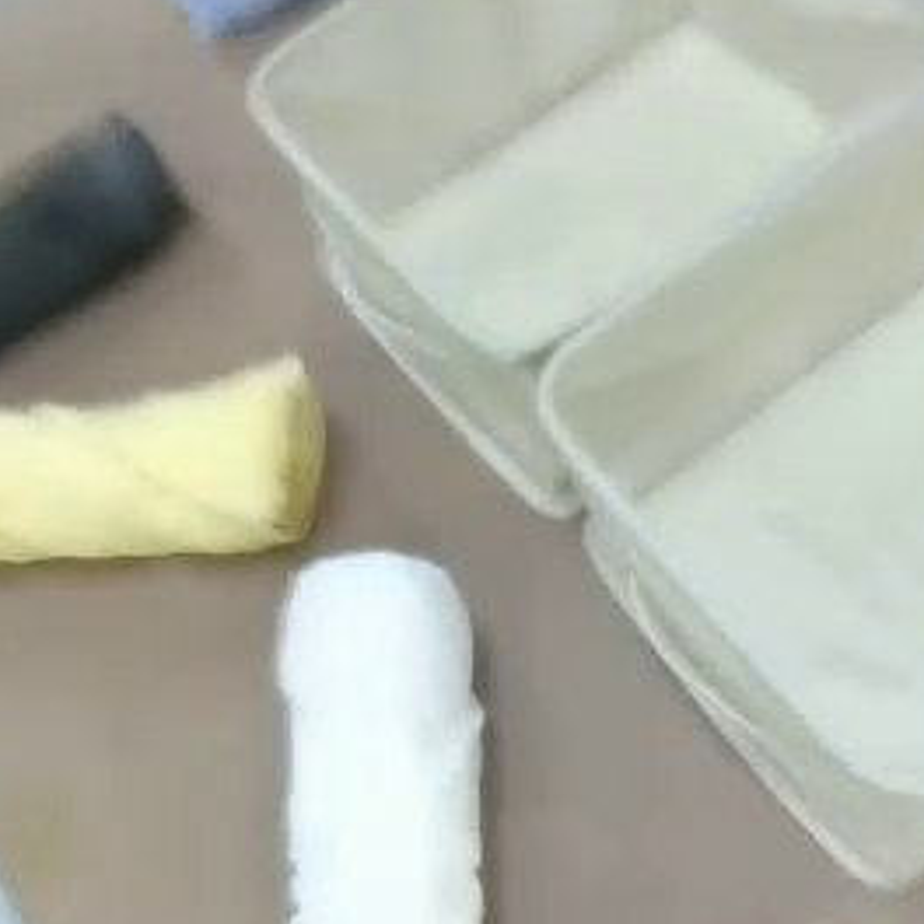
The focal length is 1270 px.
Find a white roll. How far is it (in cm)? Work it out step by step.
Pixel: (383, 813)
Opposite edges: (285, 815), (481, 815)
Apparent size = 481 - 285 = 196 px
True size: about 7.9 cm
Distance from the camera = focal length * true size / apparent size = 1270 * 7.9 / 196 = 51.2 cm
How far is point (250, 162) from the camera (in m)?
0.727
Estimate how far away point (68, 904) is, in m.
0.597
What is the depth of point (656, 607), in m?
0.514
